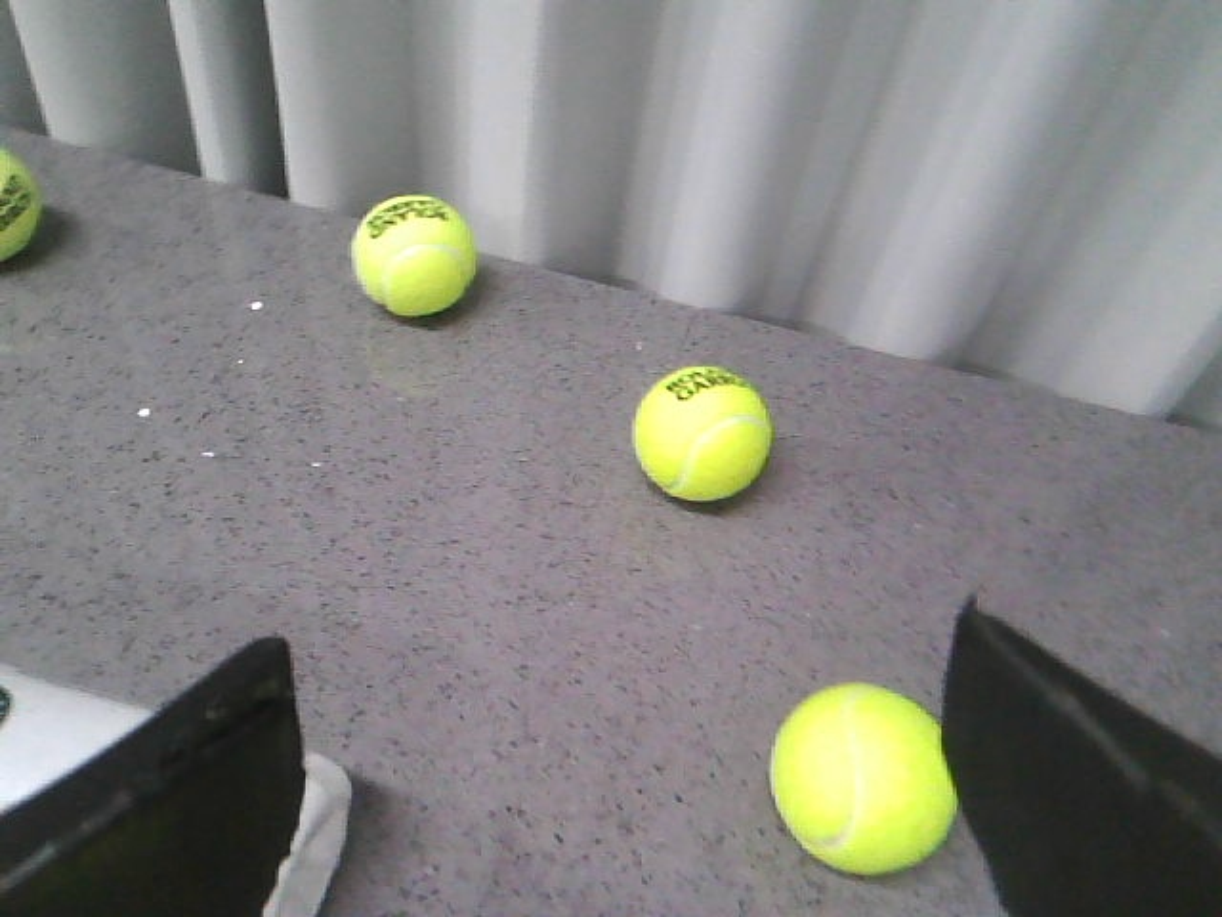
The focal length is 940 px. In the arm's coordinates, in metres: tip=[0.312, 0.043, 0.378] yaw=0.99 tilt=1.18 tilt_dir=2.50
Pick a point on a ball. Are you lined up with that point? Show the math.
Ball: pixel (863, 778)
Where the gripper would land if lowered straight down: below the image
Offset right in the image ≈ 0.108 m
Offset up in the image ≈ 0.094 m
Image right, in the arm's axes = (cos(yaw), sin(yaw)) = (cos(0.99), sin(0.99)) = (0.549, 0.836)
Image up, in the arm's axes = (-sin(yaw), cos(yaw)) = (-0.836, 0.549)
Move = offset right · image right + offset up · image up = 0.108 · (0.549, 0.836) + 0.094 · (-0.836, 0.549) = (-0.019, 0.142) m
Goal = tip + move = (0.312, 0.043) + (-0.019, 0.142) = (0.293, 0.185) m
Length of the move = √((-0.019)² + 0.142²) = 0.143 m
Lined up (within 0.02 m)? 0.143 ≥ 0.02, so no
